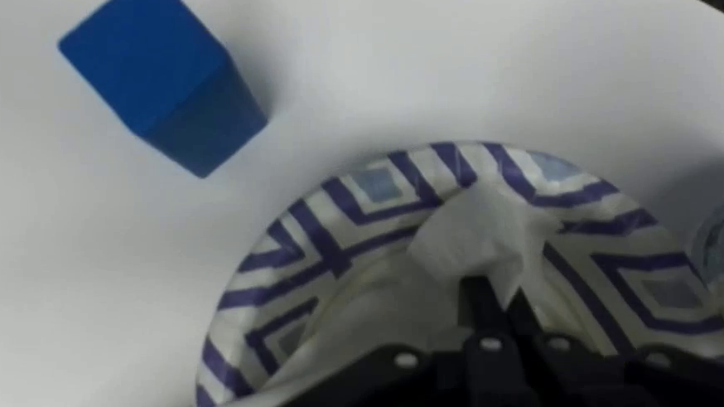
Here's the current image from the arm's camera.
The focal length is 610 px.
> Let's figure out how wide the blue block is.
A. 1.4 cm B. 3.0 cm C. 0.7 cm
B
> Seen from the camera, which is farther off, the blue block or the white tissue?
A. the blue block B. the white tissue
B
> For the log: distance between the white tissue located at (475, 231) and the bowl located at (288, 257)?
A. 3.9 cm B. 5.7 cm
B
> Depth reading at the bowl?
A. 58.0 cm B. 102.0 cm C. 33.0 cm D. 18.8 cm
D
